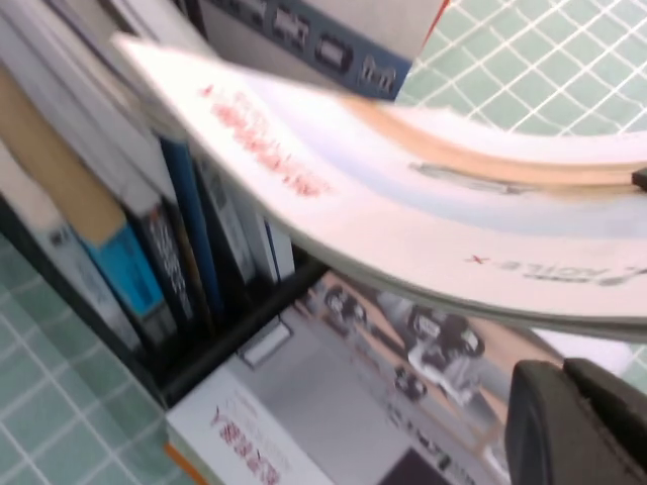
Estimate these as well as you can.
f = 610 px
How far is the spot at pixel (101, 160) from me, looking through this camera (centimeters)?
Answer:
Maybe 30.6 centimeters.
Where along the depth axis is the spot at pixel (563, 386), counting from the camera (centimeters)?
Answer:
It's roughly 10.0 centimeters from the lens.
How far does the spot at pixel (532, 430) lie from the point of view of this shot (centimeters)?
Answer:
The camera is 10.1 centimeters from the spot at pixel (532, 430).
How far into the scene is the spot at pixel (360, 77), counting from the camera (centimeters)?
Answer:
Depth: 46.4 centimeters.
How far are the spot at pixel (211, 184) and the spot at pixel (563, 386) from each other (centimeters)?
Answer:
Roughly 25.4 centimeters.
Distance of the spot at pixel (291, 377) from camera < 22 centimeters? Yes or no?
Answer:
No.
